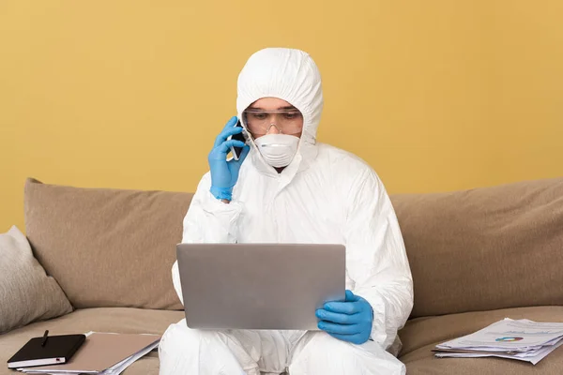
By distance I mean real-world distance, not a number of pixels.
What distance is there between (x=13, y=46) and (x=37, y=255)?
106cm

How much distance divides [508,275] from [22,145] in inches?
85.3

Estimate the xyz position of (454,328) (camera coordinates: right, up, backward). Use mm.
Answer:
(554, -452, -2453)

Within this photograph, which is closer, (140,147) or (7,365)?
(7,365)

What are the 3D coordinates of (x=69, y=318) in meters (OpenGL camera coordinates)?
(-0.76, -0.47, -2.76)

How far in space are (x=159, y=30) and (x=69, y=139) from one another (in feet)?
2.06

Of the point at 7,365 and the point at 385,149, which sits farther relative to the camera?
the point at 385,149

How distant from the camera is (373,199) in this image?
2.25m

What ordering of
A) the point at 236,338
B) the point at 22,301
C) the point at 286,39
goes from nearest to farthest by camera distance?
the point at 236,338 → the point at 22,301 → the point at 286,39

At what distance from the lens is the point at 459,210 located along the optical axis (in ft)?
8.91

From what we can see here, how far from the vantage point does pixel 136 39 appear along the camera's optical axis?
11.0 feet

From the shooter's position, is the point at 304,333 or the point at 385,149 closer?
the point at 304,333

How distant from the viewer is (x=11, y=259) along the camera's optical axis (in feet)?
9.02

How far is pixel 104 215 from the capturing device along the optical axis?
9.58 feet

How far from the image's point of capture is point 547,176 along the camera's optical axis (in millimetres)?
3318

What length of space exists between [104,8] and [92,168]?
70 cm

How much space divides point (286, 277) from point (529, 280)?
1.12m

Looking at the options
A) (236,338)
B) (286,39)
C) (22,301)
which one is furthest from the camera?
(286,39)

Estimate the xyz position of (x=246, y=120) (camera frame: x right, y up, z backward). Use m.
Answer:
(-0.11, 0.21, -2.36)

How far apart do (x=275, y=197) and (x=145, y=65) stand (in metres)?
1.31

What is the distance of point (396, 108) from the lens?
3289 millimetres

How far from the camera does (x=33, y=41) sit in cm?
341

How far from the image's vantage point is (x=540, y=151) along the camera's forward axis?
3322 mm
